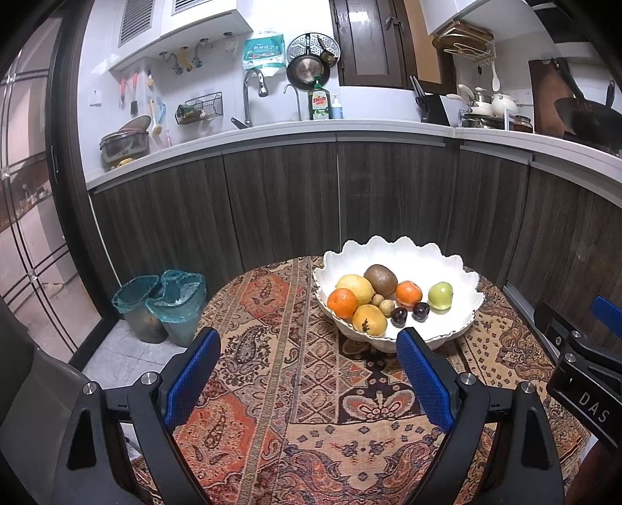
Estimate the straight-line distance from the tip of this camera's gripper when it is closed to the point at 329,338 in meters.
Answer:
0.239

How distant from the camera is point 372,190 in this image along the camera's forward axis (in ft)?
2.609

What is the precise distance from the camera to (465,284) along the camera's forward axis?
1.166 feet

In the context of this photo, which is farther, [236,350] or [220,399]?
[236,350]

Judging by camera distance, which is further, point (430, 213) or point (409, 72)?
point (409, 72)

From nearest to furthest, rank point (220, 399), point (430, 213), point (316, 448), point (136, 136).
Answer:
point (316, 448) → point (220, 399) → point (430, 213) → point (136, 136)

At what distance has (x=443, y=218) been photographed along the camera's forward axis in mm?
820

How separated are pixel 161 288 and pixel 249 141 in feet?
2.470

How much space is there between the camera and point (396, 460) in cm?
17.6

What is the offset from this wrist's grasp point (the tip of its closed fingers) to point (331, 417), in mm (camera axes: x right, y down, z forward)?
(28, 144, 107)

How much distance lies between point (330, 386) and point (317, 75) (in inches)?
53.38

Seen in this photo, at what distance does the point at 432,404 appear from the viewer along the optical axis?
0.065m

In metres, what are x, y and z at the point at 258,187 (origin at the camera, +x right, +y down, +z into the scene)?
(-0.178, -0.275, 0.813)

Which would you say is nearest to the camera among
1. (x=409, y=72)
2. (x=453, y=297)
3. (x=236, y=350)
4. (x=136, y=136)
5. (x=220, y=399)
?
(x=220, y=399)

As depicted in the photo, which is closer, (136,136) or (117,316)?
(136,136)

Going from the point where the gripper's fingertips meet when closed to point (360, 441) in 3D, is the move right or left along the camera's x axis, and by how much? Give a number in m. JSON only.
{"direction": "right", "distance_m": 0.058}

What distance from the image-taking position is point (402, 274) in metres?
0.462

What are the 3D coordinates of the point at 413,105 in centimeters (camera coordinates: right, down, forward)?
(60.0, -90.4, 105.4)

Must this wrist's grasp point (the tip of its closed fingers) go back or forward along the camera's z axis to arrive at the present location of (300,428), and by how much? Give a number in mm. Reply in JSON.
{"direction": "forward", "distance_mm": 96}

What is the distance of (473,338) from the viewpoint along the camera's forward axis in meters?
0.304

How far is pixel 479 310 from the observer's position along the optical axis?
1.165 feet

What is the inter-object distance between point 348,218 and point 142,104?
1.367 meters

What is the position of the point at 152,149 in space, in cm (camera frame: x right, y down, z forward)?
(-92.7, -68.3, 109.1)

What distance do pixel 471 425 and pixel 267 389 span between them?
0.278 metres

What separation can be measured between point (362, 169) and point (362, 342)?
0.618m

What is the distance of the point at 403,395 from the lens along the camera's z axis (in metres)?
0.252

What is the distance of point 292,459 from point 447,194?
926mm
